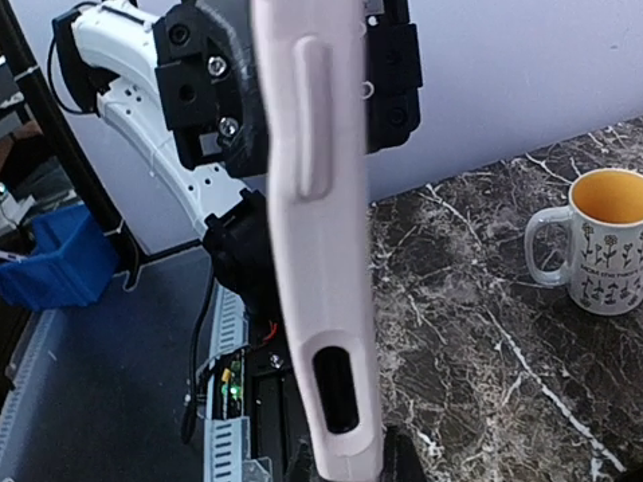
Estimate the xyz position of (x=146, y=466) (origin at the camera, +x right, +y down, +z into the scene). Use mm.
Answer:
(-184, 235, 420)

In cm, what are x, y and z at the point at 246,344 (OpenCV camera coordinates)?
(-8.6, 11.7, 51.1)

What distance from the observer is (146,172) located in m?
0.66

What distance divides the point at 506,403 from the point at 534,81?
19.89 inches

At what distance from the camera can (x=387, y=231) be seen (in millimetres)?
601

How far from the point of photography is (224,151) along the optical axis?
16.1 cm

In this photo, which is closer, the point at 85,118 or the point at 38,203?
the point at 85,118

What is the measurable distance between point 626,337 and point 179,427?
1.503ft

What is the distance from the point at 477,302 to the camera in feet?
1.51

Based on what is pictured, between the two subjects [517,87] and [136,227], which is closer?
[517,87]

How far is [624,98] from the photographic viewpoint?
2.163ft

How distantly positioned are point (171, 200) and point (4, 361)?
410 millimetres

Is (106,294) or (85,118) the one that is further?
(106,294)

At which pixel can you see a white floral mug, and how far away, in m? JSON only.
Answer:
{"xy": [600, 241], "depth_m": 0.333}

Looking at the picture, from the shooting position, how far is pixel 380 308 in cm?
50.2

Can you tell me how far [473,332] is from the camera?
1.425 feet

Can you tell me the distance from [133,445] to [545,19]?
0.79 metres

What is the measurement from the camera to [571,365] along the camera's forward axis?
0.36 meters
